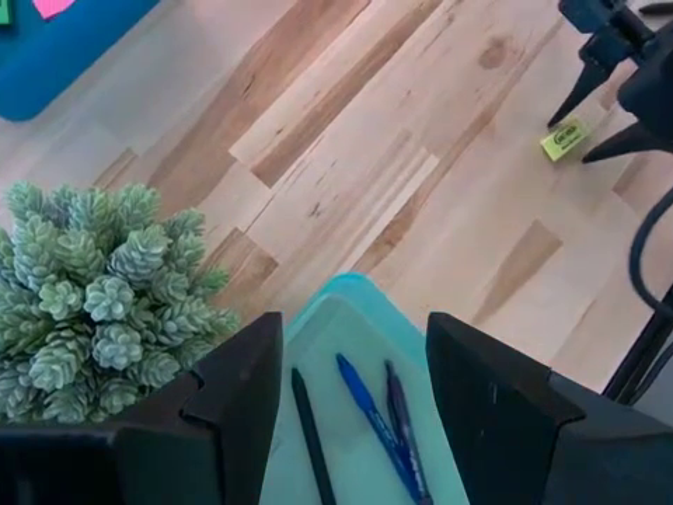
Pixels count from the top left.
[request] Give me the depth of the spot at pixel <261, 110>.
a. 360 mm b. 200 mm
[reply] a
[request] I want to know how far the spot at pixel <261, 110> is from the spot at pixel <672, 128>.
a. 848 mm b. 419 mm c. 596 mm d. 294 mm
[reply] d
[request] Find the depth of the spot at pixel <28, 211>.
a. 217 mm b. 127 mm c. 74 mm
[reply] a
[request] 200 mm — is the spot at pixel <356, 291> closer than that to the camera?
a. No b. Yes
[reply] a
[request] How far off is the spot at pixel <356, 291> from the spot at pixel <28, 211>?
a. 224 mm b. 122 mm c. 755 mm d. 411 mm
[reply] a
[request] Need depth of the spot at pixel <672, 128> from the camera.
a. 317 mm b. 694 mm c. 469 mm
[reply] a
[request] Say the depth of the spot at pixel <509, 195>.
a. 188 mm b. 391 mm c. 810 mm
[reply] b
